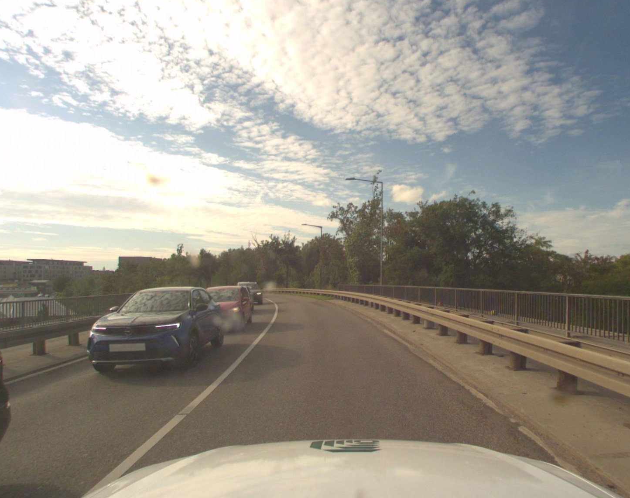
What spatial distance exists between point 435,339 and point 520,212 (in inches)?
1036

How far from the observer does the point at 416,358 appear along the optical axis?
7.56m

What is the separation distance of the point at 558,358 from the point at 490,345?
3022 mm

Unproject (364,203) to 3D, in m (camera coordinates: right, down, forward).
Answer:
(4.54, -4.02, 38.15)

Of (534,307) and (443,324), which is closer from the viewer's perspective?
(443,324)

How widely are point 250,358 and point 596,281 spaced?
32.4 meters

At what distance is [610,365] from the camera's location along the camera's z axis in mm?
3594

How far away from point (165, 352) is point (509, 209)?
98.0ft

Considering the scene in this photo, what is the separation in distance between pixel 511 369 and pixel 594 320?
12.8 feet

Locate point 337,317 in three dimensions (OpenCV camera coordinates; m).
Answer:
(0.90, 2.69, 16.60)

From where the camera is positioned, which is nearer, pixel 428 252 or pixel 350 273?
pixel 428 252

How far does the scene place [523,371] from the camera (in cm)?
587

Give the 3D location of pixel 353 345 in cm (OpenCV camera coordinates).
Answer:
(90, 219, 964)

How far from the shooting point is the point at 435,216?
30796 mm

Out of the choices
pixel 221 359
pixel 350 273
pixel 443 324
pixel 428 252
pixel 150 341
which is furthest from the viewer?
pixel 350 273

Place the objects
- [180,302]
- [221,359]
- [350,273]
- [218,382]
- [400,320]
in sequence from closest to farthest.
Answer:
[218,382], [221,359], [180,302], [400,320], [350,273]

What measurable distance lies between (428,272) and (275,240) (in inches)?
1245

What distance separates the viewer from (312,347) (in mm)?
9410

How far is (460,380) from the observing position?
5.79m

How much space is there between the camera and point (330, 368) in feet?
23.5

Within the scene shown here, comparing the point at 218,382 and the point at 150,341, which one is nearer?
the point at 218,382

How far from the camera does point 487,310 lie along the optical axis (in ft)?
45.2

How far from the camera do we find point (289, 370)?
279 inches
